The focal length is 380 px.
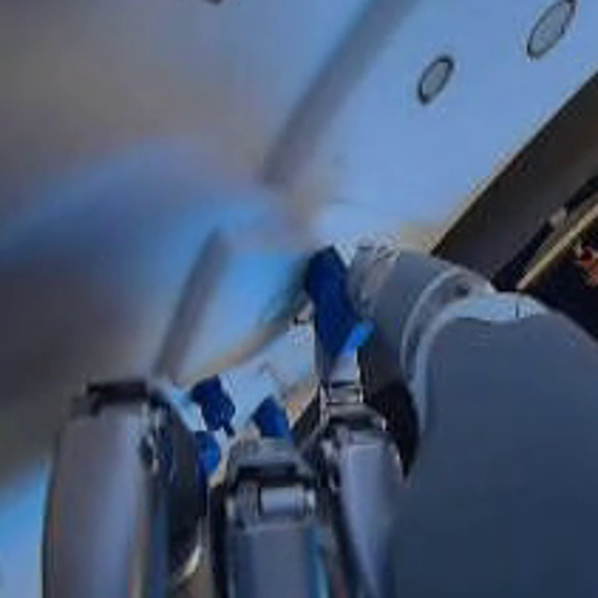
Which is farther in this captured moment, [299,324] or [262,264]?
[299,324]

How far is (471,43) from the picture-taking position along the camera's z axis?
3.74 inches

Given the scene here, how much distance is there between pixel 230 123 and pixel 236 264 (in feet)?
0.125

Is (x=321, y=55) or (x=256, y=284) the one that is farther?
(x=256, y=284)

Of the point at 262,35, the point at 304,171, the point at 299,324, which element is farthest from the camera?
the point at 299,324

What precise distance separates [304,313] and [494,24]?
0.111 m

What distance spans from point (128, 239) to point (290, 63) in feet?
0.151

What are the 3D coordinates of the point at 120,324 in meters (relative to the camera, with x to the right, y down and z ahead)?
(-0.049, 0.004, 0.104)

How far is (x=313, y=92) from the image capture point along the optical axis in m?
0.090

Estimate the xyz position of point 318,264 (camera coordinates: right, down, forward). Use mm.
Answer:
(7, -9, 135)

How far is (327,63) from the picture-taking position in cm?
8.6

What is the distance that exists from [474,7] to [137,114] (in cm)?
8.0

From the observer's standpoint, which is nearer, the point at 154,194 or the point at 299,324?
the point at 154,194

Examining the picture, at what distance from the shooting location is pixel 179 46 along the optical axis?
0.213ft

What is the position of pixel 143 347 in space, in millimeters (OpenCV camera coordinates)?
(-48, 10, 117)

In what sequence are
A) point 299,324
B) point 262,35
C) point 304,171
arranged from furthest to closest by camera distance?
point 299,324
point 304,171
point 262,35

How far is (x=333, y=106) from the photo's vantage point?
9.2 cm

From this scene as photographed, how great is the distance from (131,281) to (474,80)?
0.358ft

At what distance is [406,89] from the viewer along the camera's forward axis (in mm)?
98

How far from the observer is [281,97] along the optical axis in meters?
0.086

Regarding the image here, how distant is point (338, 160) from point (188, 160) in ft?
0.140

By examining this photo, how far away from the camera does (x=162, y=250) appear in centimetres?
9.8

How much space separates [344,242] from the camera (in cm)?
14.4
